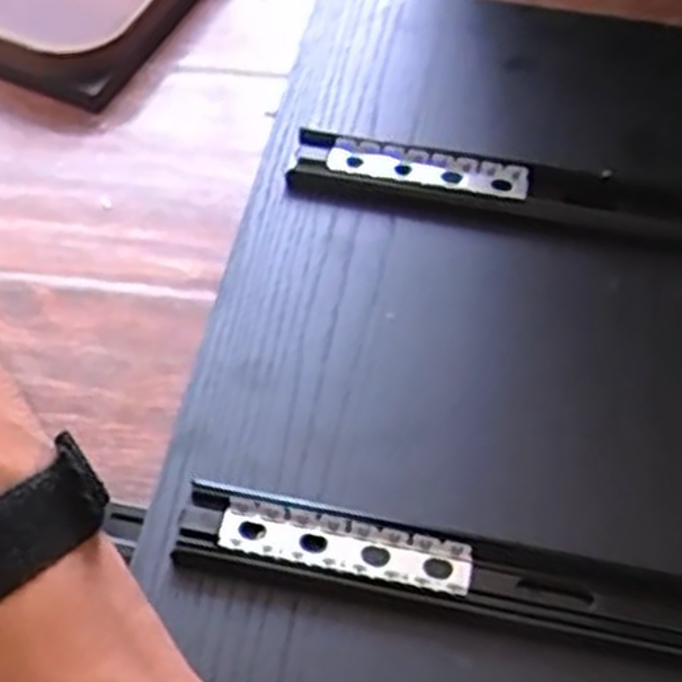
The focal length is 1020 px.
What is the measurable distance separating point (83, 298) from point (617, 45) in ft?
1.08

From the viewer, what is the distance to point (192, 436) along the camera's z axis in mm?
441

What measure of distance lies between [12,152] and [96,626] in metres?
0.39

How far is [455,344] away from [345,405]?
2.43 inches

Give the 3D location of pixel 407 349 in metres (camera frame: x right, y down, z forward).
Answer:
(0.031, 0.004, 0.474)

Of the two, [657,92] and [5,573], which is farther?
[657,92]

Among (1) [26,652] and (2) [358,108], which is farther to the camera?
(2) [358,108]

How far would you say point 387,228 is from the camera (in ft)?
1.69

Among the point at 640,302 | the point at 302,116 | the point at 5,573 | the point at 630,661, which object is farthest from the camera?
the point at 302,116

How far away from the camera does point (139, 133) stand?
1.973 feet

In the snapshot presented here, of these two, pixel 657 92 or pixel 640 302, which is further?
pixel 657 92

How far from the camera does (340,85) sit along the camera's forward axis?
22.46 inches

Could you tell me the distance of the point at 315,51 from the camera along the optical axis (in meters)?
0.59

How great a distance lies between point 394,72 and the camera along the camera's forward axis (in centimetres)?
58.2

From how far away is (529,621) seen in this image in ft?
1.30

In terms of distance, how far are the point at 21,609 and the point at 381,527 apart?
0.629 ft

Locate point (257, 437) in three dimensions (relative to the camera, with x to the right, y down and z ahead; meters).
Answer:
(-0.036, 0.042, 0.440)

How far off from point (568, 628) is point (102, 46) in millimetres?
408

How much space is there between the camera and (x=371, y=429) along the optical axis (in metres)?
0.45

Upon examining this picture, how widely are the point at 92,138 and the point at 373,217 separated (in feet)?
0.58

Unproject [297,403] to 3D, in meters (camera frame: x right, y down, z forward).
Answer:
(-0.020, 0.028, 0.453)

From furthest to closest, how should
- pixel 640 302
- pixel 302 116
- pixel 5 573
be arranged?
pixel 302 116
pixel 640 302
pixel 5 573

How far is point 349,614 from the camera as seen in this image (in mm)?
395
